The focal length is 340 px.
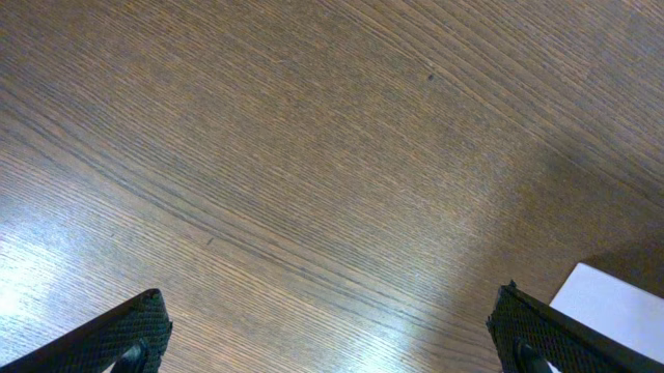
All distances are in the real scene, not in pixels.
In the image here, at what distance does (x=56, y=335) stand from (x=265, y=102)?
0.684 ft

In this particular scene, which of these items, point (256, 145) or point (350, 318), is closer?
point (256, 145)

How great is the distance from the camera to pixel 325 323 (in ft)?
0.78

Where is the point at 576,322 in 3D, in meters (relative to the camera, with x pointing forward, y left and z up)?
(0.071, -0.052, -0.029)

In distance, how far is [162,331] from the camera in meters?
0.09

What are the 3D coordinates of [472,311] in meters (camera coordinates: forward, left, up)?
(0.244, -0.101, -0.091)

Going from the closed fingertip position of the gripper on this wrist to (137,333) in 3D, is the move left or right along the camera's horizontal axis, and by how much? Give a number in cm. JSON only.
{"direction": "left", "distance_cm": 4.6}

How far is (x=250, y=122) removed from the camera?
0.21 m

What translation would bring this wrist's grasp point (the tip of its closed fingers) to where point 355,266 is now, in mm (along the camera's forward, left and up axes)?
(137, -16, -21)

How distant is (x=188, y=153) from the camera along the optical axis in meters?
0.21

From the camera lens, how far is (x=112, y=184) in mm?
212

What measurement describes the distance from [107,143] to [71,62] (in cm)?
5.1

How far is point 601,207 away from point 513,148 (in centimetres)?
8.3

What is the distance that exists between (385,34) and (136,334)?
204mm

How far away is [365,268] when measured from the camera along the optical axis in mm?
233

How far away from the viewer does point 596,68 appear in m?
0.23

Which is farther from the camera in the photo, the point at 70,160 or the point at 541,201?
the point at 541,201

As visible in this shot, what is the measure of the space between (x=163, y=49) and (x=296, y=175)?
0.11 metres

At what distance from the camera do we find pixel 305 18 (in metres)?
0.21

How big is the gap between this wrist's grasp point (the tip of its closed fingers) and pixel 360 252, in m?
0.14

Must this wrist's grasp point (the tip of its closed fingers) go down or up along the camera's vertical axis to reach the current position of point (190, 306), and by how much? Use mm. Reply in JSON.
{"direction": "down", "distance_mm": 47}

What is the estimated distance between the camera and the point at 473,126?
22.6cm

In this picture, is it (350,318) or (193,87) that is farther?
(350,318)

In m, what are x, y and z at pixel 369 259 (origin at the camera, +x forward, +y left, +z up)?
(0.232, -0.025, -0.050)

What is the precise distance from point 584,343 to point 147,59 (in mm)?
239
